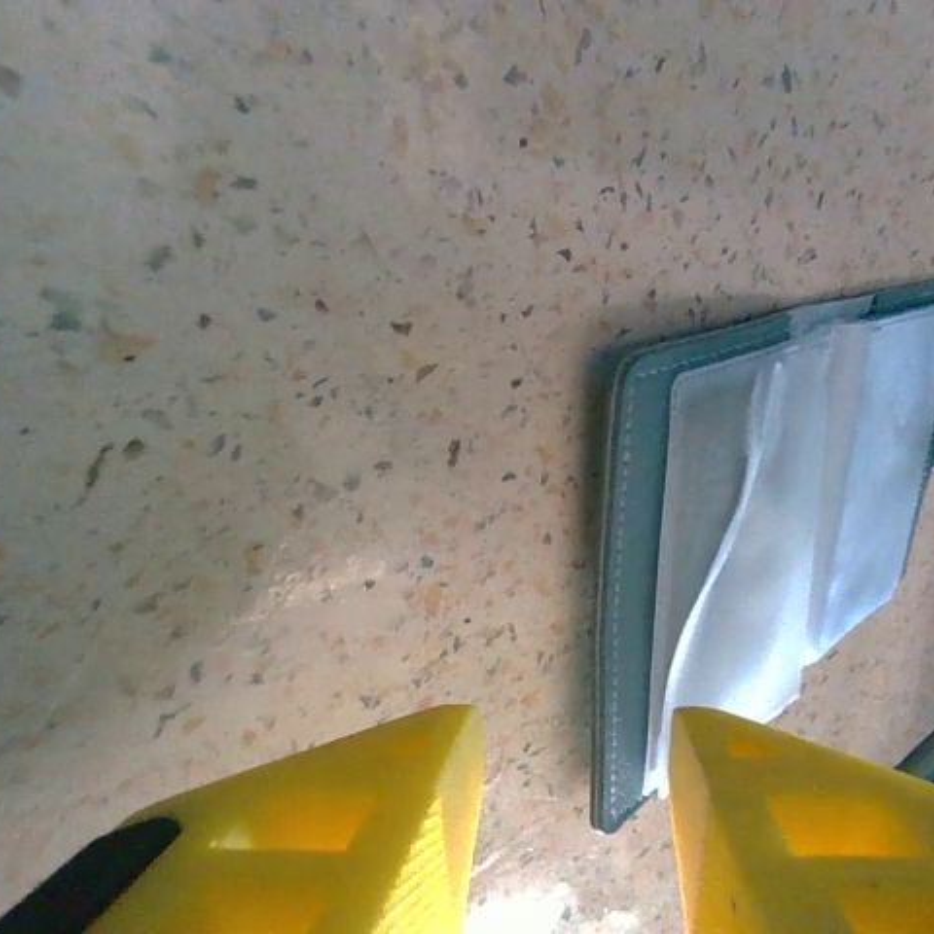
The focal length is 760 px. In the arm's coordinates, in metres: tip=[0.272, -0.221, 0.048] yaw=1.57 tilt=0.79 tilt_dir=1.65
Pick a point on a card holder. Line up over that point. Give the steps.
Card holder: at (777, 524)
Spot straight below the gripper: (401, 616)
Gap right in the picture ≈ 0.088 m
Gap up in the picture ≈ -0.012 m (measured parallel to the ground, though from here the point appears above the landing spot)
Picture right, in the arm's axes = (cos(yaw), sin(yaw)) = (cos(1.57), sin(1.57)) = (0.001, 1.000)
Picture up, in the arm's axes = (-sin(yaw), cos(yaw)) = (-1.000, 0.001)
Move = gap right * picture right + gap up * picture up = 0.088 * (0.001, 1.000) + (-0.012) * (-1.000, 0.001) = (0.012, 0.088) m
Target = tip + move = (0.272, -0.221) + (0.012, 0.088) = (0.284, -0.133) m
Length of the move = sqrt(0.012^2 + 0.088^2) = 0.089 m
Lined up already (within 0.02 m)? 0.089 >= 0.02, so no
